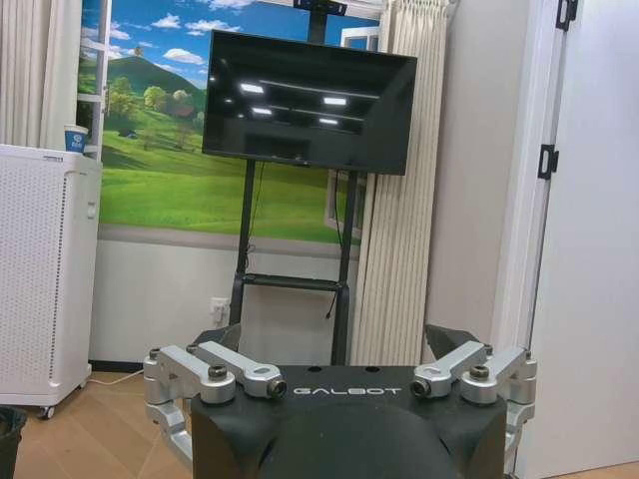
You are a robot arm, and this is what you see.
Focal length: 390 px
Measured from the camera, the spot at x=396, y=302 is 2.03 meters away.
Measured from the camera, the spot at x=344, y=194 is 2.11 meters away.
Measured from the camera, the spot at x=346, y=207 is 2.00 meters away.
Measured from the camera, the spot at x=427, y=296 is 2.07 meters away.
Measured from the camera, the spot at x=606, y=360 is 1.51 meters away.
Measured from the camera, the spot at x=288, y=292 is 2.11 meters away.
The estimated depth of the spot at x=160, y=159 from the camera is 1.99 meters.
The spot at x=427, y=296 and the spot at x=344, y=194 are 0.70 meters apart.
